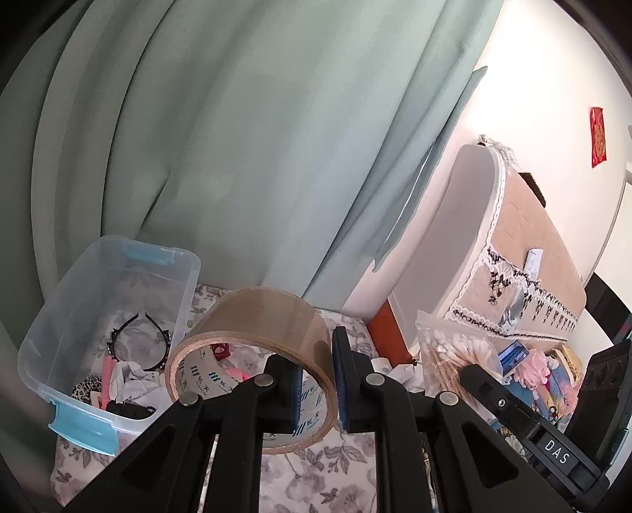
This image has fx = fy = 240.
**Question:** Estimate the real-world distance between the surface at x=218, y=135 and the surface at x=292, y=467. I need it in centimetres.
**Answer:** 52.9 centimetres.

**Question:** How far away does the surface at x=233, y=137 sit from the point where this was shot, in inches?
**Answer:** 12.7 inches.

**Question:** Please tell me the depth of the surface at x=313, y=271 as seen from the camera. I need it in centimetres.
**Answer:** 54.1 centimetres.

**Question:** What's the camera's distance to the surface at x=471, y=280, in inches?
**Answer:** 16.1 inches.

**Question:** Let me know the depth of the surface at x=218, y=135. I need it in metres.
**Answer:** 0.314 metres.

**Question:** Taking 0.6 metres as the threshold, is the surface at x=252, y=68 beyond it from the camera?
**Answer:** No.

